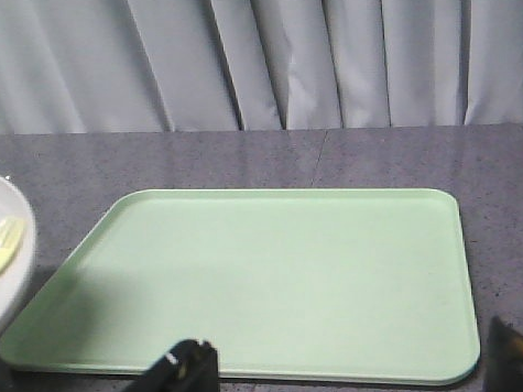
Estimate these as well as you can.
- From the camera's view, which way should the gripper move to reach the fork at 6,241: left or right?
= left
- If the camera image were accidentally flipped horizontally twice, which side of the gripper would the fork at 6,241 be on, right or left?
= left
